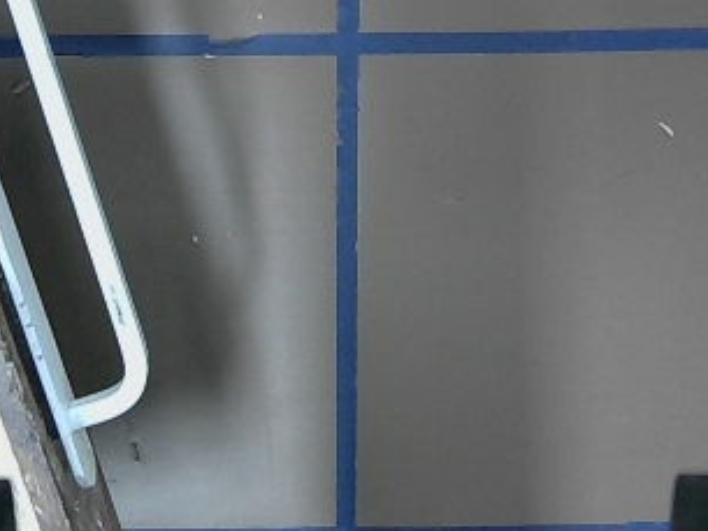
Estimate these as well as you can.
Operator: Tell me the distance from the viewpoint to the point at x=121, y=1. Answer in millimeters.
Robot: 480mm.
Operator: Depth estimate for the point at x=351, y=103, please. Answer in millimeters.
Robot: 496mm.
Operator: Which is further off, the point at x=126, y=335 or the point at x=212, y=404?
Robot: The point at x=212, y=404.
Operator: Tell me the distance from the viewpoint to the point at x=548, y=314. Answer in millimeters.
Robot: 519mm.
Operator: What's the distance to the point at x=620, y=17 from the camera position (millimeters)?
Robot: 499mm.
